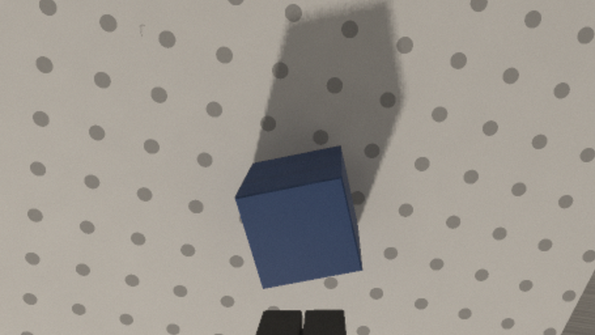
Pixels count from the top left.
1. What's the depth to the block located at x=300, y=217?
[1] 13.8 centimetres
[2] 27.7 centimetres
[1] 13.8 centimetres
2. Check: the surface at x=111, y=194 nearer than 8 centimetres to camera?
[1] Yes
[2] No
[2] No
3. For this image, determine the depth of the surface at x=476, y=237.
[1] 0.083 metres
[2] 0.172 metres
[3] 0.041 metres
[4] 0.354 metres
[2] 0.172 metres
